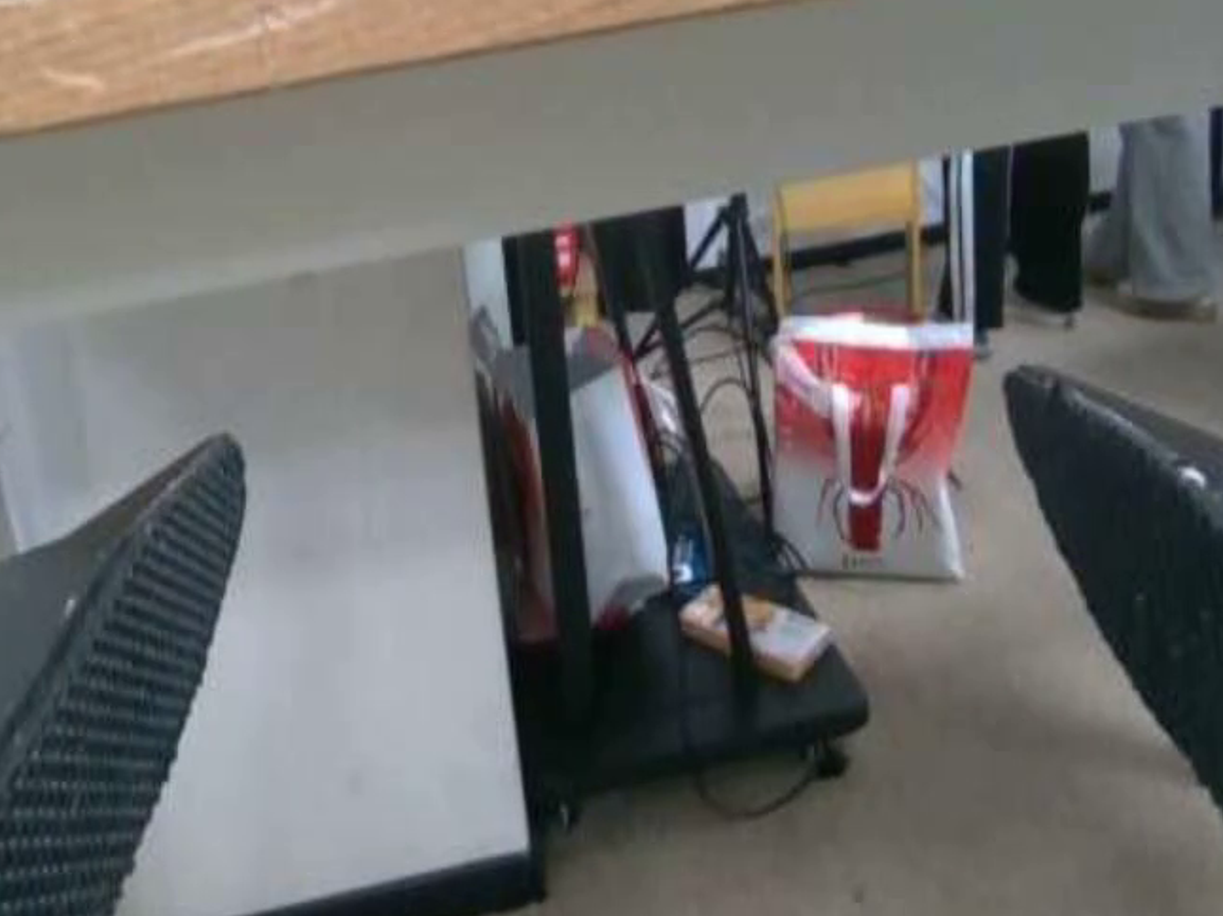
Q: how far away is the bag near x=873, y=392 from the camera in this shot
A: 141 centimetres
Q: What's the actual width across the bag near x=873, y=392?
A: 26 centimetres
